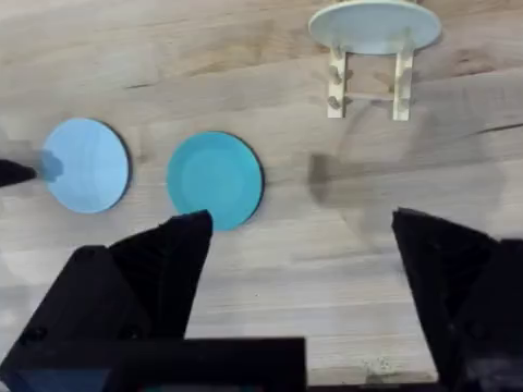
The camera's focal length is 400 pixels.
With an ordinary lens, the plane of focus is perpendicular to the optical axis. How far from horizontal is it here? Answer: 18 deg
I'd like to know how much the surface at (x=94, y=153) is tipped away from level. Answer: 3 deg
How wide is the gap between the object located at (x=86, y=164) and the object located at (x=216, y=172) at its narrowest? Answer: 4.8 centimeters
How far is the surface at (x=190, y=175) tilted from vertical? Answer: 89 deg
